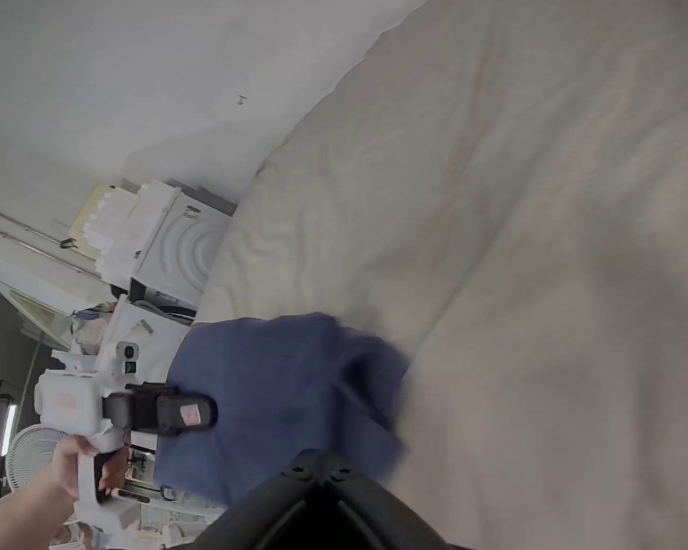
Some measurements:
- the surface at (377, 264) depth estimate: 10.3 in.
- the surface at (553, 516) range from camera: 3.1 in.
- camera range to the surface at (408, 203): 10.4 in.
- estimated depth of the surface at (146, 365): 39.0 in.
